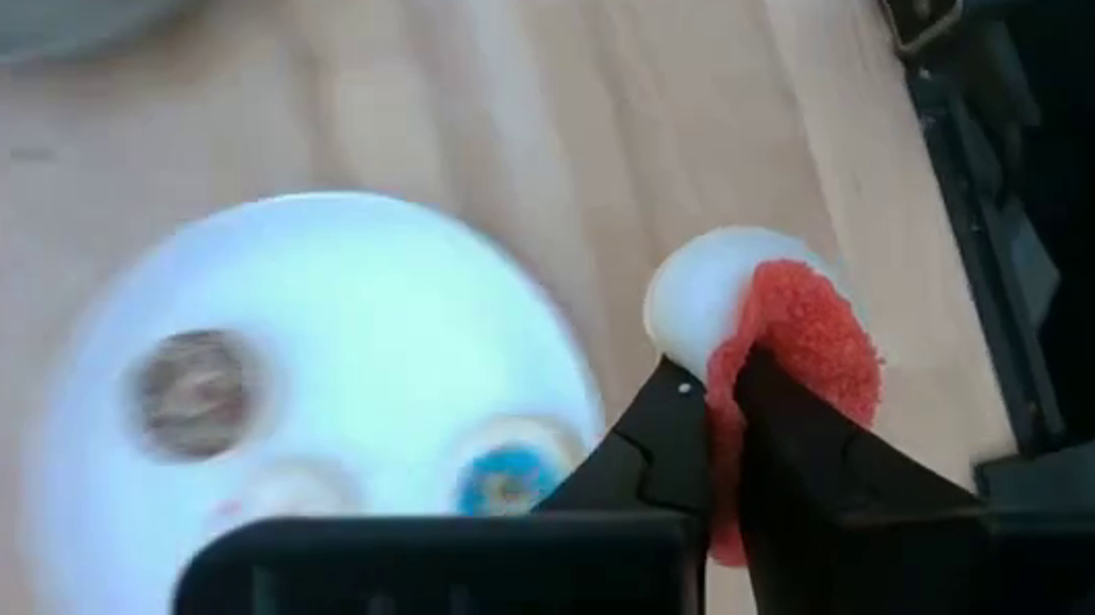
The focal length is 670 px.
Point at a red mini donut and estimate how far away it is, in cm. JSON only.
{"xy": [815, 347], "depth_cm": 11.4}
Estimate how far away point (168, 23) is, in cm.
25.2
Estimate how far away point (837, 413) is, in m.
0.08
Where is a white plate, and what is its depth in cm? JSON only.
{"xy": [393, 265], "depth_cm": 24.0}
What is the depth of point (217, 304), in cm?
23.8
